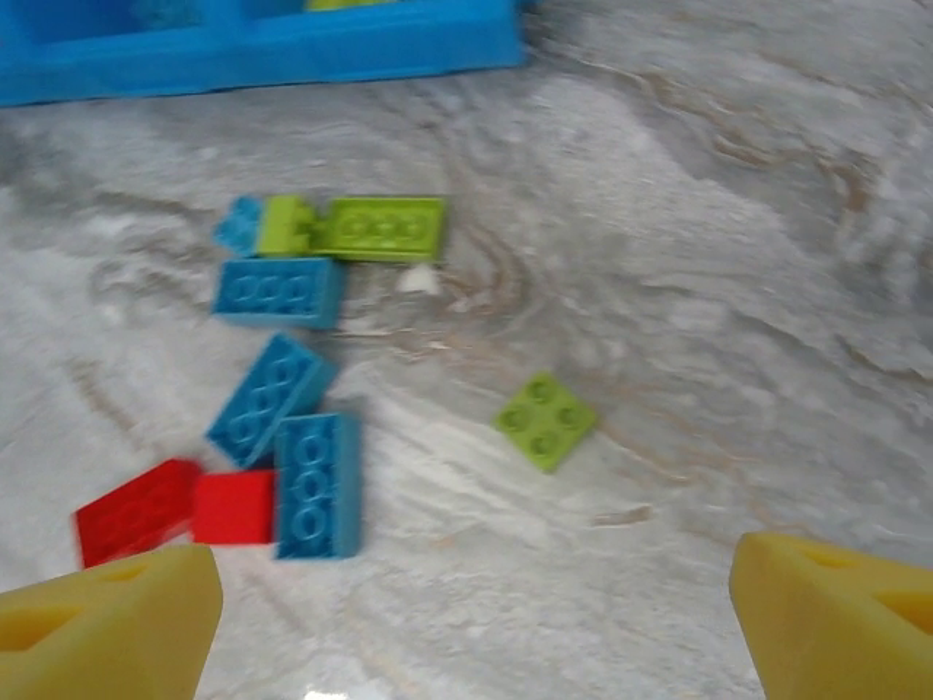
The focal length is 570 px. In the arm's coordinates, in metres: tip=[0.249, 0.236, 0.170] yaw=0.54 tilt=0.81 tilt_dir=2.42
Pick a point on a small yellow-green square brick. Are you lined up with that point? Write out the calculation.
Small yellow-green square brick: at (547, 420)
Spot straight below the gripper: (588, 548)
Error right in the picture ≈ -0.010 m
Error up in the picture ≈ 0.051 m
Picture right, in the arm's axes = (cos(yaw), sin(yaw)) = (cos(0.54), sin(0.54)) = (0.858, 0.514)
Picture up, in the arm's axes = (-sin(yaw), cos(yaw)) = (-0.514, 0.858)
Move = error right × picture right + error up × picture up = -0.010 × (0.858, 0.514) + 0.051 × (-0.514, 0.858) = (-0.035, 0.039) m
Target = tip + move = (0.249, 0.236) + (-0.035, 0.039) = (0.214, 0.275) m
Length of the move = √((-0.035)² + 0.039²) = 0.052 m
Lined up (within 0.02 m)? 0.052 ≥ 0.02, so no
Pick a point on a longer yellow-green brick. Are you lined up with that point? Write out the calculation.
Longer yellow-green brick: at (382, 228)
Spot straight below the gripper: (588, 548)
Error right in the picture ≈ -0.091 m
Error up in the picture ≈ 0.159 m
Picture right, in the arm's axes = (cos(yaw), sin(yaw)) = (cos(0.54), sin(0.54)) = (0.858, 0.514)
Picture up, in the arm's axes = (-sin(yaw), cos(yaw)) = (-0.514, 0.858)
Move = error right × picture right + error up × picture up = -0.091 × (0.858, 0.514) + 0.159 × (-0.514, 0.858) = (-0.160, 0.090) m
Target = tip + move = (0.249, 0.236) + (-0.160, 0.090) = (0.089, 0.326) m
Length of the move = √((-0.160)² + 0.090²) = 0.184 m
Lined up (within 0.02 m)? 0.184 ≥ 0.02, so no
